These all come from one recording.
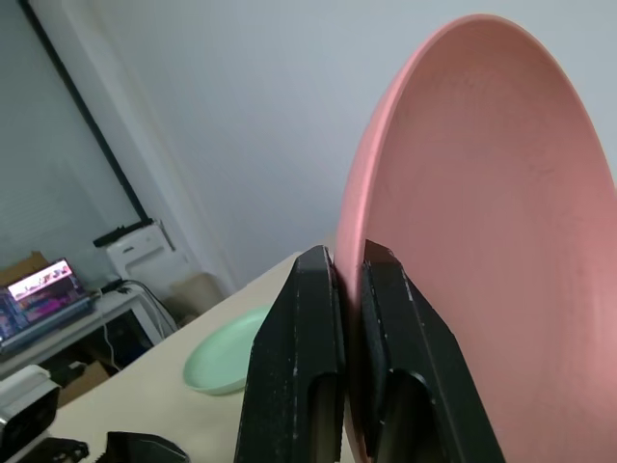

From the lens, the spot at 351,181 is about 8.6 centimeters away.
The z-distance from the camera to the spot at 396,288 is 7.0 centimeters.
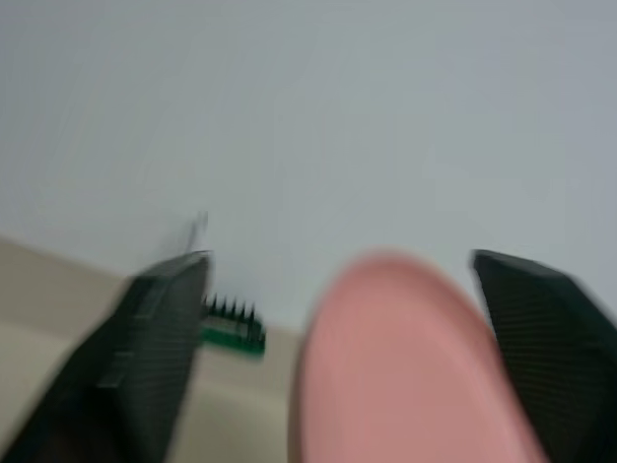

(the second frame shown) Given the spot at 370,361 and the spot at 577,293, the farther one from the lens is the spot at 370,361.
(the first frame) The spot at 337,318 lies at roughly 6.7 centimeters from the camera.
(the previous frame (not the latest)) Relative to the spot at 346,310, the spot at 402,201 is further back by 4.4 centimeters.
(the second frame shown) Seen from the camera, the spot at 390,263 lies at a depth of 22.3 centimeters.
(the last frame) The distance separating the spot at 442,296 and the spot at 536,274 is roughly 17.9 centimeters.
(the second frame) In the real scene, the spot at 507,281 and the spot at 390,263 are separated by 13.5 centimeters, point to point.
